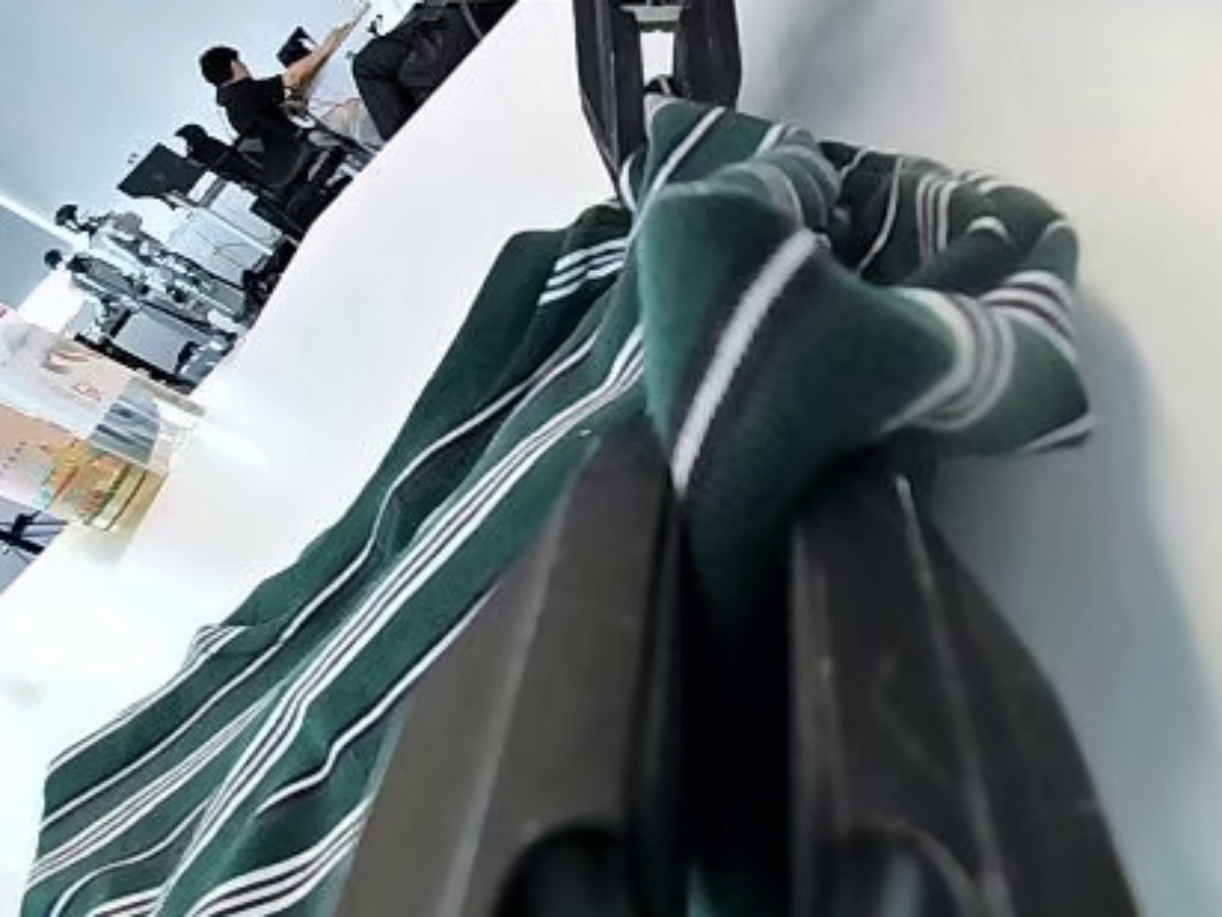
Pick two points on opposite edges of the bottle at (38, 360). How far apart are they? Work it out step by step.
True size ≈ 5.9 cm
Edge pixels: (15, 408), (52, 334)
Size in pixels = √((52 - 15)² + (408 - 334)²) = 83 px
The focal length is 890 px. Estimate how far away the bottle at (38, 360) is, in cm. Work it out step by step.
Distance = focal length × true size / size in pixels = 890 × 5.9 / 83 = 63.3 cm
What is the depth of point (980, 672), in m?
0.060
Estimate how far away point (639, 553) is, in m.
0.065
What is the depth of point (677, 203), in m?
0.082
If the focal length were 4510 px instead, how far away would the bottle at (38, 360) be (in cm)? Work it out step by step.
Distance = focal length × true size / size in pixels = 4510 × 5.9 / 83 = 320.6 cm
